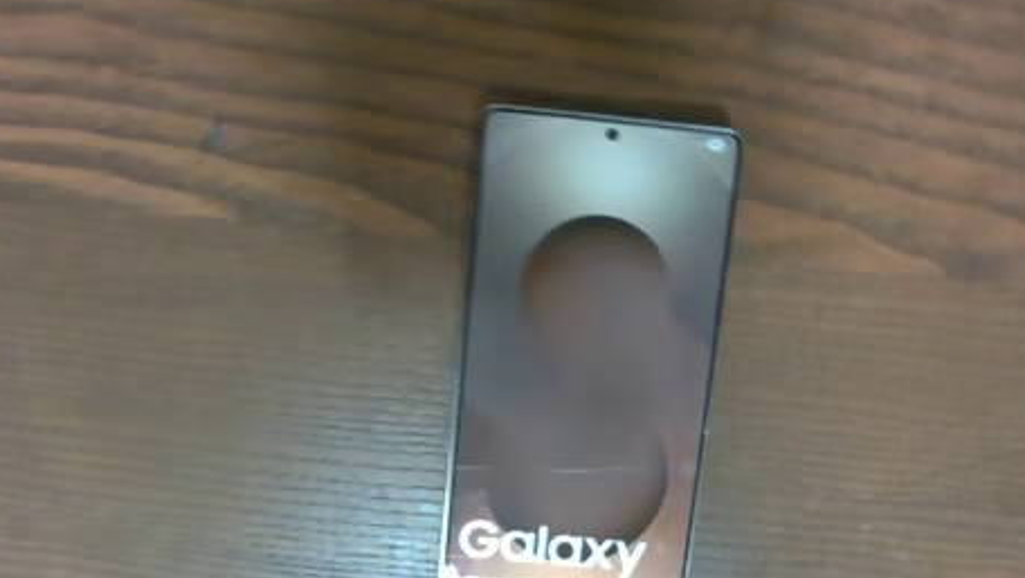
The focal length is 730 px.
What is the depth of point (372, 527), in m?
0.23
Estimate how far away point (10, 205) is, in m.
0.22
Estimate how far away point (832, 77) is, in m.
0.22
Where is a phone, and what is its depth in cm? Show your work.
Position in the image: (608, 187)
Edge pixels: (461, 368), (709, 394)
Size in the image = √((709 − 461)² + (394 − 368)²) = 249 px
Actual size ≈ 7.5 cm
Distance = focal length × actual size ÷ size in the image = 730 × 7.5 ÷ 249 = 22.0 cm
